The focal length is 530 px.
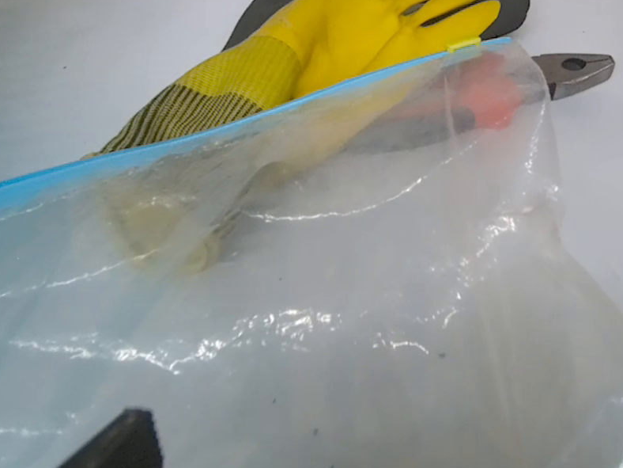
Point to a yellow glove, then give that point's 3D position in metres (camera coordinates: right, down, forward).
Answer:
(353,19), at (0.022, -0.103, 0.262)

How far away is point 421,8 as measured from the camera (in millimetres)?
276

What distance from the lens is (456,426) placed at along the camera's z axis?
0.603ft

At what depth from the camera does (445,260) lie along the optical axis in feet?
0.709

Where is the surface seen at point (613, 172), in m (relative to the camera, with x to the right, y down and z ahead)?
(0.145, -0.027, 0.233)

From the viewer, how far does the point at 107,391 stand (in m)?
0.209

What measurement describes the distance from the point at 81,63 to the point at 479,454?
27.3cm

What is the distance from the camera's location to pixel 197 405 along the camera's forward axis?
0.661ft

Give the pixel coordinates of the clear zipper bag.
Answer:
(215, 371)

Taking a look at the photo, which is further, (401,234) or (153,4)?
(153,4)

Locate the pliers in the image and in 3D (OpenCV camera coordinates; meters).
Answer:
[575, 70], at (0.143, -0.081, 0.258)

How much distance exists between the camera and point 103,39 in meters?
0.324

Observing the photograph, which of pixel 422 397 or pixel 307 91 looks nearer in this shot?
pixel 422 397

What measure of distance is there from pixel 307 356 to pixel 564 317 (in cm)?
9.8

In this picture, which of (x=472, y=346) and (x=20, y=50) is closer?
(x=472, y=346)

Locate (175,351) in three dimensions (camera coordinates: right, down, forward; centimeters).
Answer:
(-4.6, 3.7, 21.3)

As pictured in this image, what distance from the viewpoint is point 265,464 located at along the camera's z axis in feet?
0.617

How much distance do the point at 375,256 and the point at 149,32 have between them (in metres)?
0.200

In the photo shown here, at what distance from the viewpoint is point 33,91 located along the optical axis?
11.90 inches
